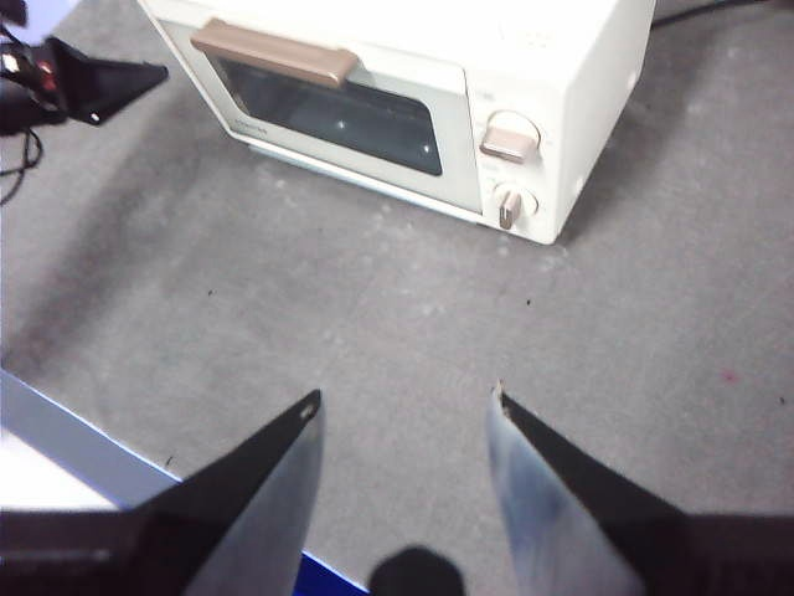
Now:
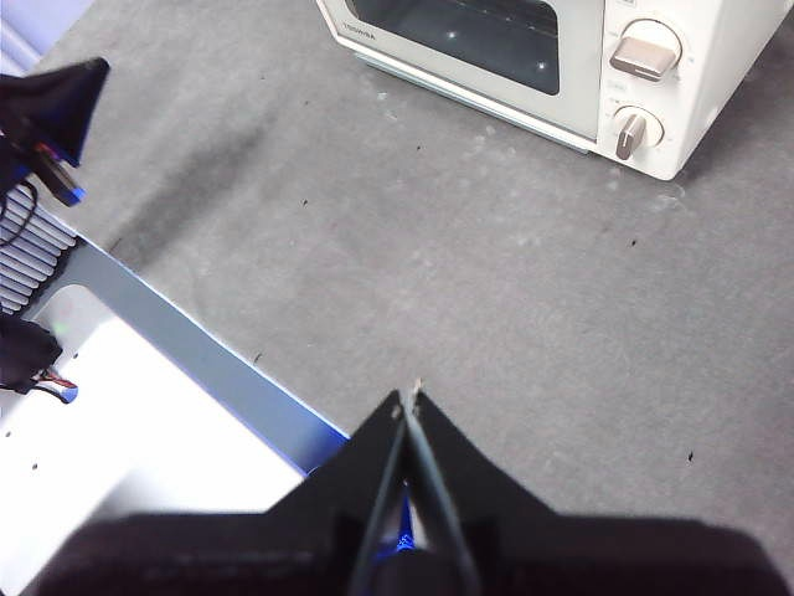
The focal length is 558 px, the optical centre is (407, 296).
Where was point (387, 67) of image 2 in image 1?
[283, 157]
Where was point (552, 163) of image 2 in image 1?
[447, 235]
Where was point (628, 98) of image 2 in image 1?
[502, 177]
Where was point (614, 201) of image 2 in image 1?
[507, 266]
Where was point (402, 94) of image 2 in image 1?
[300, 182]
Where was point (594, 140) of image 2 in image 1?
[481, 213]
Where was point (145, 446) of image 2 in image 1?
hidden
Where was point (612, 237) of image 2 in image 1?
[509, 299]
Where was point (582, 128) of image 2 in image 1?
[468, 203]
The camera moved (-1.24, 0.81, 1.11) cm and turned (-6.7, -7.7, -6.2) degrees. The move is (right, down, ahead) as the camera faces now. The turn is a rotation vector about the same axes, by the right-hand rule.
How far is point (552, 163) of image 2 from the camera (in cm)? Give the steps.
Same point in image 1: (447, 235)
Lens distortion: small
Without the rotation = (447, 235) rotated by (6.7, 7.7, 6.2) degrees = (535, 175)
Shift in x = 535 - 552 = -17 px
Pixels from centre = 535 - 407 = 128 px
Depth = (focal length × move right - pixels from centre × move ahead) / shift = (558 × (-1.24) - 128 × 1.11) / (-17) = (-691.92 - 142.08) / (-17) = -834 / (-17) = 49.1 cm
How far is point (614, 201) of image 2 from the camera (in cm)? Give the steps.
Same point in image 1: (507, 266)
Lens distortion: small
Without the rotation = (507, 266) rotated by (6.7, 7.7, 6.2) degrees = (595, 213)
Shift in x = 595 - 614 = -19 px
Pixels from centre = 595 - 407 = 188 px
Depth = (focal length × move right - pixels from centre × move ahead) / shift = (558 × (-1.24) - 188 × 1.11) / (-19) = (-691.92 - 208.68) / (-19) = -900.6 / (-19) = 47.4 cm
